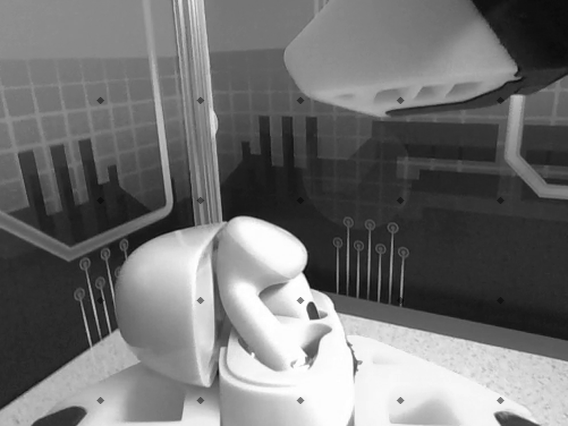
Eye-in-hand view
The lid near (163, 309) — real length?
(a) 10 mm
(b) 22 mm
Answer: b
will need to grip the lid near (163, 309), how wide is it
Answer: 15 mm
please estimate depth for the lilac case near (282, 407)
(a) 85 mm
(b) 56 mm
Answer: b
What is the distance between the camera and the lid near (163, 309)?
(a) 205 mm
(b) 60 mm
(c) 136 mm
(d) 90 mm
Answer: b
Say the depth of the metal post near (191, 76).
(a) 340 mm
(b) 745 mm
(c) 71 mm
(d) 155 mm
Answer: b
